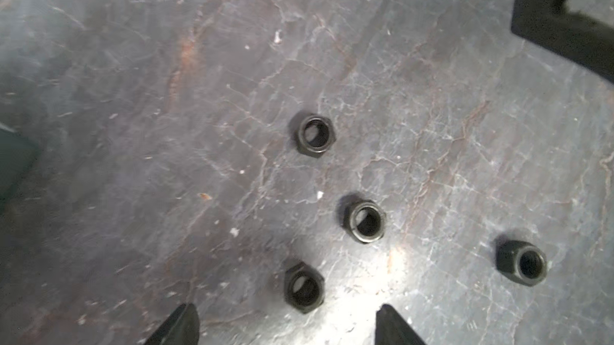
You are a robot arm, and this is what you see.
Input: Compared with the gripper, is the dark hex nut at column 316, row 132 farther left? True or false?
Output: False
Input: Is the claw left of the black nut at column 522, row 264? True or false?
Output: True
Input: Does 20 centimetres of forward motion undershoot the dark hex nut at column 316, row 132, in terms of where the gripper's fingertips end up? True or false?
Output: False
Input: Take the dark hex nut at column 316, row 132 as the reference point: in the frame, is the black nut at column 522, row 264 up or down from it?
Output: down
Input: Would the gripper's fingertips pass the black nut at column 522, row 264 on a forward move of 2.1 centimetres? True or false?
Output: False
